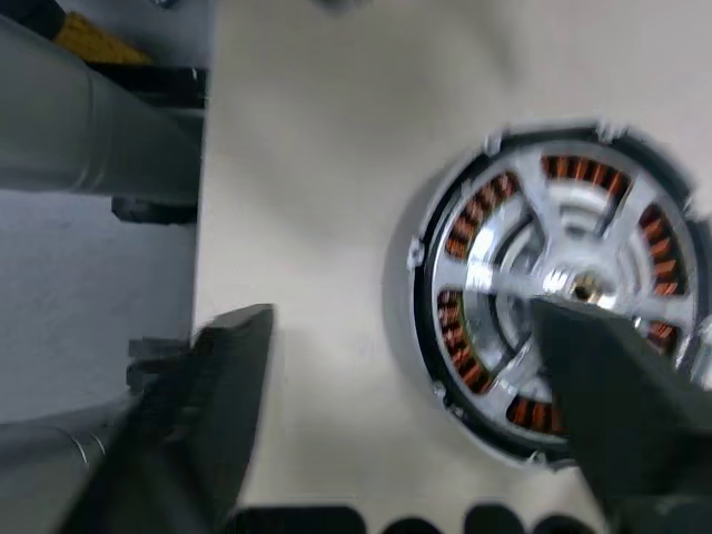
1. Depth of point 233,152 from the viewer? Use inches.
Roughly 4.8 in.
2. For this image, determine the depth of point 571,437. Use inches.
Maybe 3.3 in.
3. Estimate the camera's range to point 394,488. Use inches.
I'd estimate 5.0 in.
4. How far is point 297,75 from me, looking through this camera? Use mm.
124 mm from the camera.
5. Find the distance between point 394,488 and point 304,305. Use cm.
Somewhere around 6.0 cm.
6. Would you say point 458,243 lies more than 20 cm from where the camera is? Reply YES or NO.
NO
